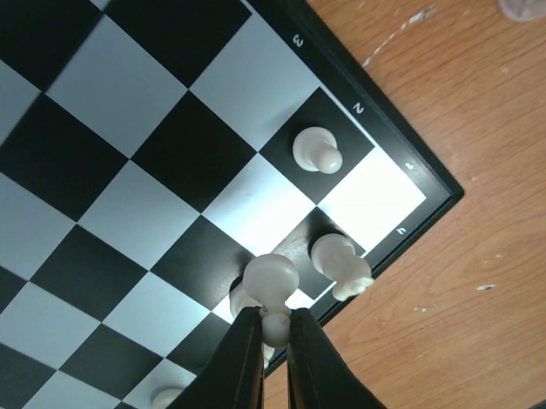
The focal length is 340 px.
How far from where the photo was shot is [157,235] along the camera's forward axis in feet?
0.42

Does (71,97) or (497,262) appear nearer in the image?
(71,97)

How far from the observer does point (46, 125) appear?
4.31 inches

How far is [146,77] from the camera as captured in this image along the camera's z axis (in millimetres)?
109

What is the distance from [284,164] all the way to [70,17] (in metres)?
0.08

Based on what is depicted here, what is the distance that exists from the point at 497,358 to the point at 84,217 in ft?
0.78

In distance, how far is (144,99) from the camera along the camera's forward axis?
0.11 meters

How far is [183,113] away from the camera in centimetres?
11.4

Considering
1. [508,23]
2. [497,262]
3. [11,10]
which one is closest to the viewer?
[11,10]

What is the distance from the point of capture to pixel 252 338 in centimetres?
7.1

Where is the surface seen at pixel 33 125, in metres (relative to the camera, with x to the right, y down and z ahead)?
(-0.078, -0.026, 0.109)

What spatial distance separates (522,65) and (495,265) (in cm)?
9.9

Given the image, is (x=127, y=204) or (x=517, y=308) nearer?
(x=127, y=204)

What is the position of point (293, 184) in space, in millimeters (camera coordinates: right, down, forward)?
(8, -8, 129)

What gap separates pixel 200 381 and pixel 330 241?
87mm

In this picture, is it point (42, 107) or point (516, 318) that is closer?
point (42, 107)

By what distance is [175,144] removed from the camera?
4.63 inches

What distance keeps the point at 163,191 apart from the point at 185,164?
13mm

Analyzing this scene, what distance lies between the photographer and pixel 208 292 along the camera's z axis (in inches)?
5.52

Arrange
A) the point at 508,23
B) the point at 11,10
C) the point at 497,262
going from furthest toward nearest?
the point at 497,262 → the point at 508,23 → the point at 11,10

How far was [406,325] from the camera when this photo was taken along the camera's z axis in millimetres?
185

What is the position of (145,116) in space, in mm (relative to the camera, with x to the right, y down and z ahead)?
(-42, -29, 113)

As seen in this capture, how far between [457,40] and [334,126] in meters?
0.06
